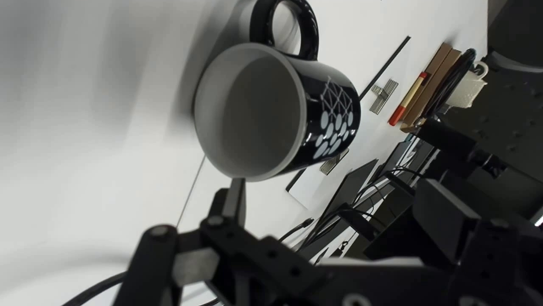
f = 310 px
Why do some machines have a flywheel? A flywheel stores energy as it spins, which helps keep the machine's speed steady.
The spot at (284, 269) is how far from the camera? 8.5 cm
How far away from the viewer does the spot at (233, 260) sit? 9.7 cm
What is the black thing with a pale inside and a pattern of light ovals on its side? A mug
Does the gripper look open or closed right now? I can't tell for sure, because only part of the dark gripper is clearly visible at the bottom of the photo.
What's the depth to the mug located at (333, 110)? 19.0 cm
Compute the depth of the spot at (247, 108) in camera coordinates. 23.7 cm
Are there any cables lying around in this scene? Yes, there are black cables on the white surface.
